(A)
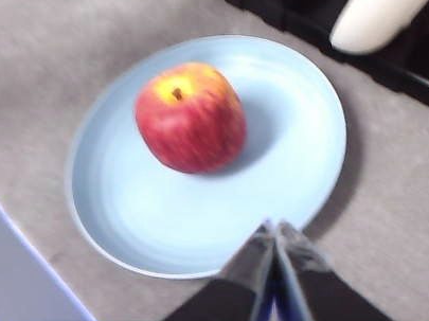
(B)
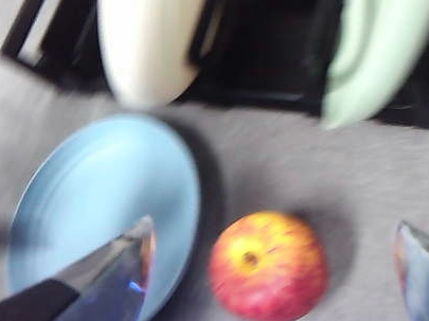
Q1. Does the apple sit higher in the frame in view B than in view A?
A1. no

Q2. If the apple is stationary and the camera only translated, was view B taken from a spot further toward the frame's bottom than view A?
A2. no

